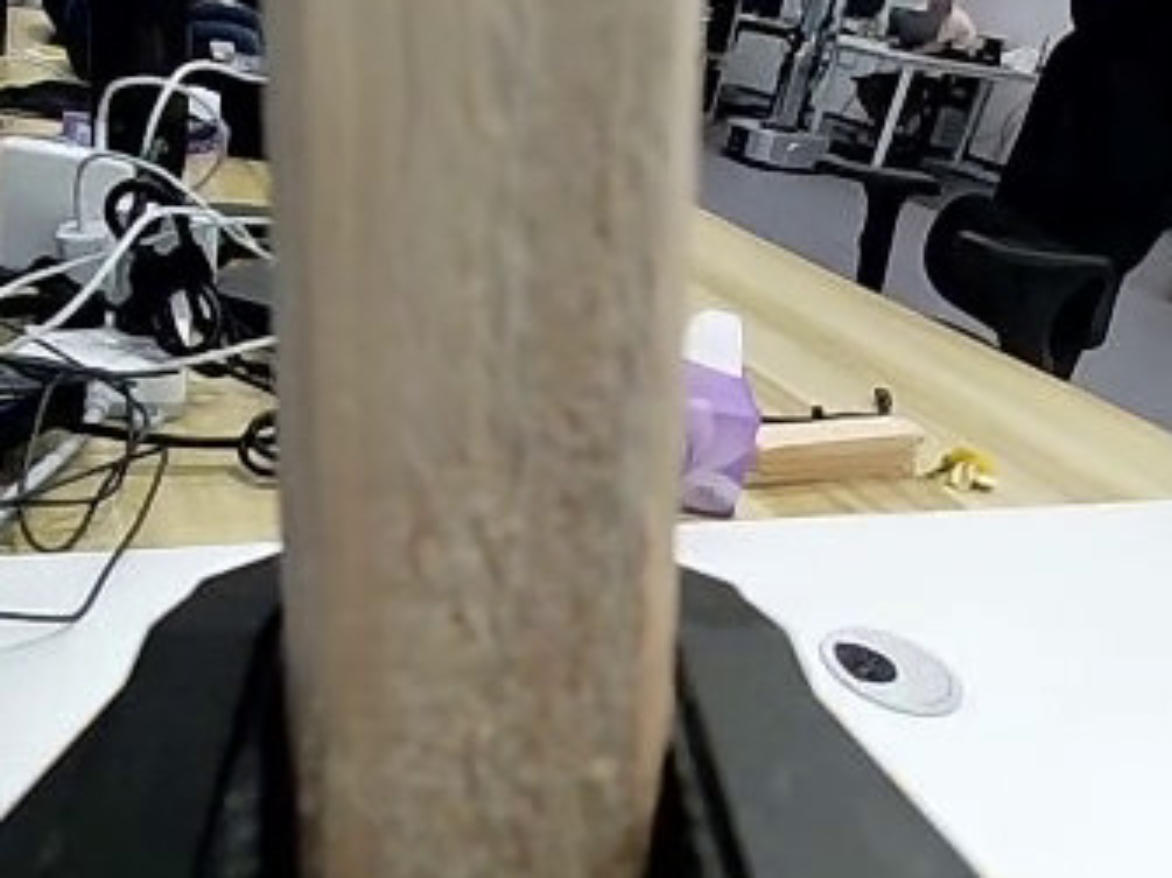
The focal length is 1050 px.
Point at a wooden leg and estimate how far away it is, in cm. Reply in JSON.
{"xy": [477, 208], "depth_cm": 5.9}
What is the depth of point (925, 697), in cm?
43.9
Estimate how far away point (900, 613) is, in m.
0.495
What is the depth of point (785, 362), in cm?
84.8
